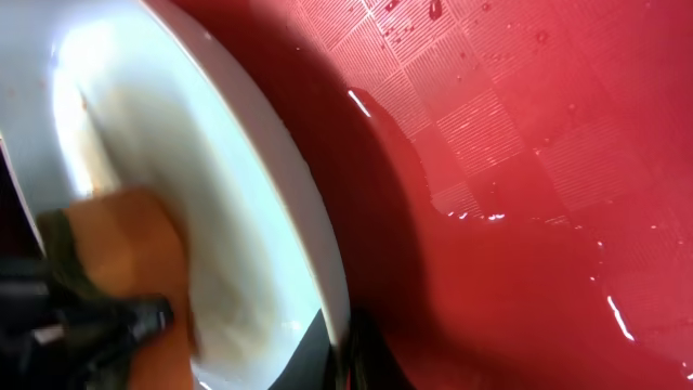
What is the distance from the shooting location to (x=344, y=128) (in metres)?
0.079

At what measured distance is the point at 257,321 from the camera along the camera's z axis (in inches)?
4.75

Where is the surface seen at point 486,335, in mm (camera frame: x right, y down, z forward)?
(31, 30, 75)

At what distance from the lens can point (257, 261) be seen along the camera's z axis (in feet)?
0.355

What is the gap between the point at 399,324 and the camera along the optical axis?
8.6 cm

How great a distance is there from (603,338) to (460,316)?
25 millimetres

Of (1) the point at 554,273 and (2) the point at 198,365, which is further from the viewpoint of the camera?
(2) the point at 198,365

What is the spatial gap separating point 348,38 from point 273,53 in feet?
0.071

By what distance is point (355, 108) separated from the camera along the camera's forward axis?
76 mm

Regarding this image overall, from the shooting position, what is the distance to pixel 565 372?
68 millimetres

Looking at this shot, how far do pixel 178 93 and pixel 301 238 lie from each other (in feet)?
0.202

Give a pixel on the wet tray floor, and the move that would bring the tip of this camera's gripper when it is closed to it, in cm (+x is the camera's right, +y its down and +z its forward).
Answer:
(521, 161), offset (3.1, -4.0, -3.4)

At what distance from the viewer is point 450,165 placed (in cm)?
6.8

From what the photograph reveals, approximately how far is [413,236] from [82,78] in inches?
5.45

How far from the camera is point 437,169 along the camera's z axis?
0.229 feet

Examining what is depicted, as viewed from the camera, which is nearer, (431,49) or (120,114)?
(431,49)

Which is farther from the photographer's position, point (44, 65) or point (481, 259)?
point (44, 65)

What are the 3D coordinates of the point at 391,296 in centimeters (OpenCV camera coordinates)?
(1.2, 2.5, 8.5)
